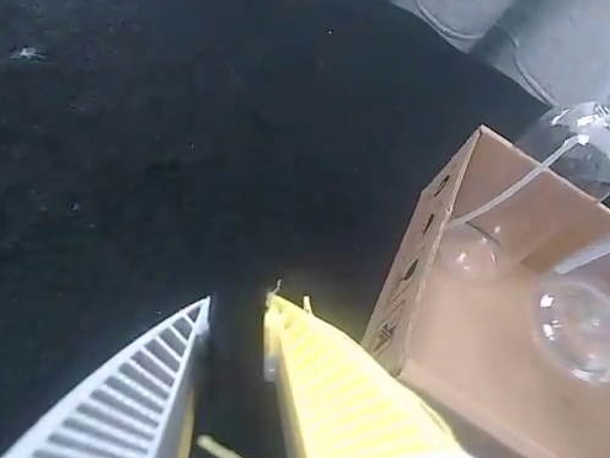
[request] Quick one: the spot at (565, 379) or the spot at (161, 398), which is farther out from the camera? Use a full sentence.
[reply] Given the spot at (161, 398) and the spot at (565, 379), the farther one from the lens is the spot at (565, 379).
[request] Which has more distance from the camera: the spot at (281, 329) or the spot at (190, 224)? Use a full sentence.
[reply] Between the spot at (190, 224) and the spot at (281, 329), the object deeper in the scene is the spot at (190, 224).
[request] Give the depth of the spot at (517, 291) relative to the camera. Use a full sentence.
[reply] The spot at (517, 291) lies at roughly 0.299 m from the camera.
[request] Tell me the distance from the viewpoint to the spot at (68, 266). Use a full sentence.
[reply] The z-distance from the camera to the spot at (68, 266) is 0.215 m.
